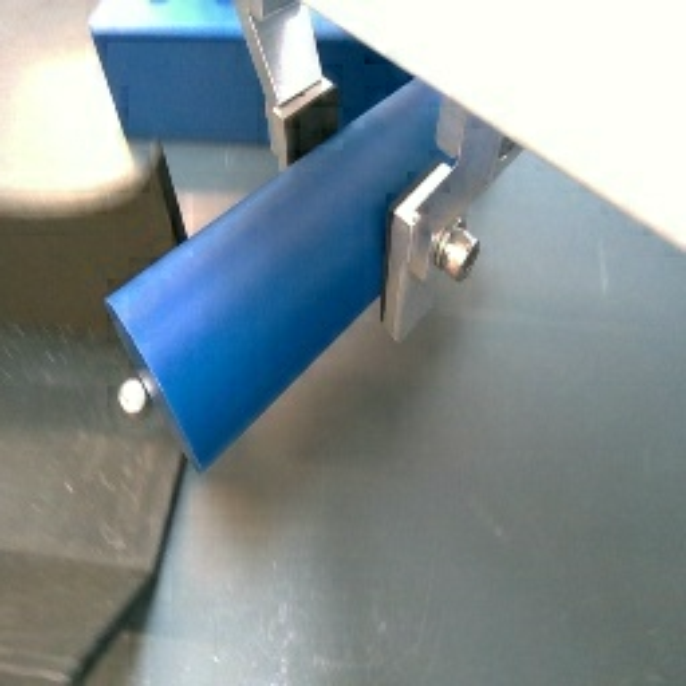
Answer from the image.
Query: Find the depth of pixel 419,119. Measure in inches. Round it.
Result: Approx. 5 inches.
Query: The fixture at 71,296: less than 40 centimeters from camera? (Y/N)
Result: Y.
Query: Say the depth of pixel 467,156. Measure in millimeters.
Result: Approx. 100 millimeters.
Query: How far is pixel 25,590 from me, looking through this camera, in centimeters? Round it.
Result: Approx. 12 centimeters.
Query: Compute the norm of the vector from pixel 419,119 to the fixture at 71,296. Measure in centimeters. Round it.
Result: Approx. 14 centimeters.
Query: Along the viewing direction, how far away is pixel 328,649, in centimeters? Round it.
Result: Approx. 13 centimeters.
